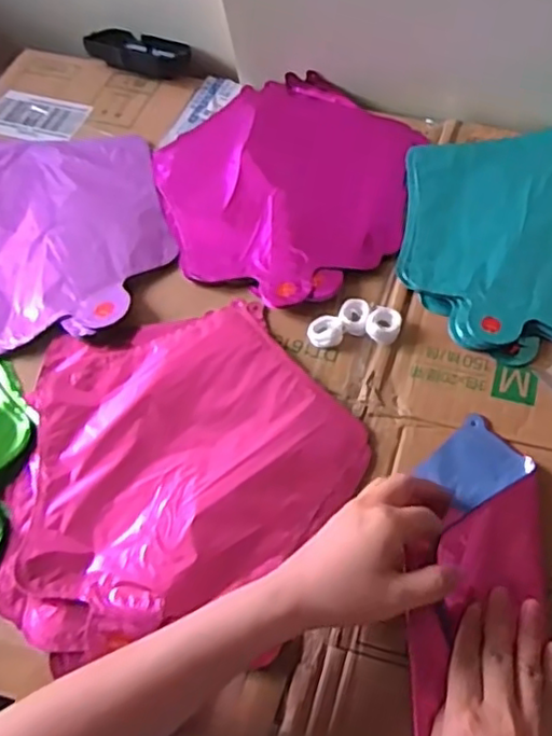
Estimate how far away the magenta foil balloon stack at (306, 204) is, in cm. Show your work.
Edges: (158, 189), (407, 189)
Physical size ≈ 22.9 cm
Size in pixels = 407 - 158 = 249 px
Focal length ≈ 700 px
Distance = focal length · physical size / size in pixels = 700 · 22.9 / 249 = 64.4 cm
